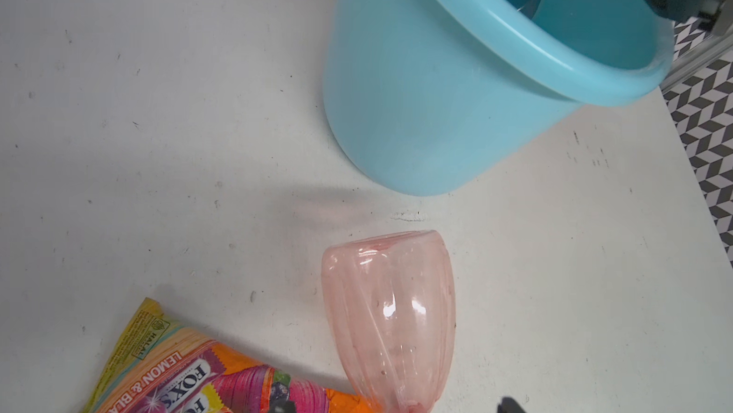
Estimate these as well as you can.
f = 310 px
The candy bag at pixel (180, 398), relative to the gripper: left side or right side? left
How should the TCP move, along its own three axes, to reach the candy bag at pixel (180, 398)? left: 10.7 cm, down: 6.9 cm, forward: 5.1 cm
